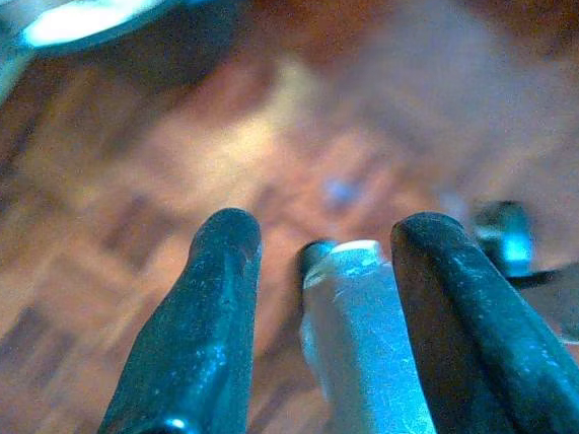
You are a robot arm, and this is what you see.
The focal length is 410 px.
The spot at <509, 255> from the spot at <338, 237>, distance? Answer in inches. 9.8
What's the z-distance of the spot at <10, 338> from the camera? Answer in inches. 25.9
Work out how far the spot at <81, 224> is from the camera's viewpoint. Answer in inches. 24.6
